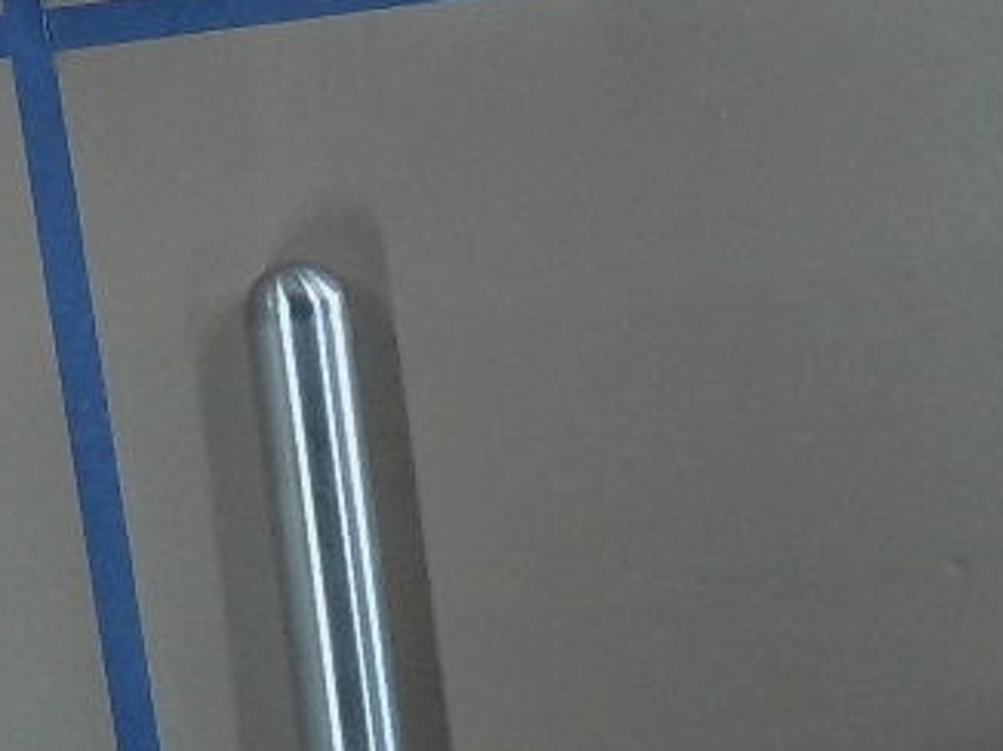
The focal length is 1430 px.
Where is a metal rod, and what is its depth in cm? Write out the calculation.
Location: (330, 564)
Edge pixels: (295, 642), (386, 631)
Size in pixels = √((386 - 295)² + (642 - 631)²) = 92 px
Real size ≈ 2.1 cm
Depth = focal length × real size / size in pixels = 1430 × 2.1 / 92 = 32.6 cm
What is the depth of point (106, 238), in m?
0.33
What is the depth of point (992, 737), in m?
0.36
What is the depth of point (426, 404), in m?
0.34
